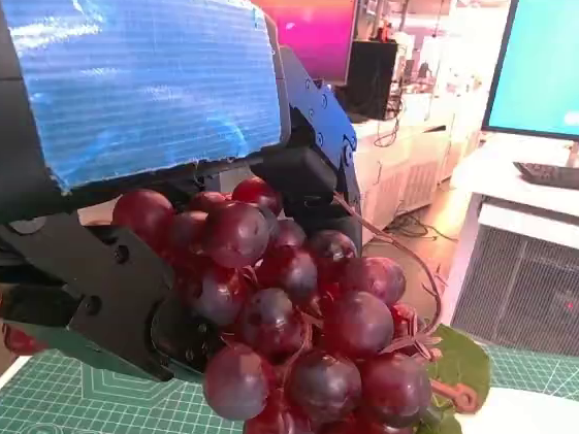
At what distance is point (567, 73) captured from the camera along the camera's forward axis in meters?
0.971

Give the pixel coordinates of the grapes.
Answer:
(306,337)

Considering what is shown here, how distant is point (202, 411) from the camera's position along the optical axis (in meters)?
0.321

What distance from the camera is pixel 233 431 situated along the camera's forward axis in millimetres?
307

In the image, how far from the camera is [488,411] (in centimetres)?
30.4

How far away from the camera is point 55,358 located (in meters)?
0.360

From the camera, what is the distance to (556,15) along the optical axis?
93.9cm
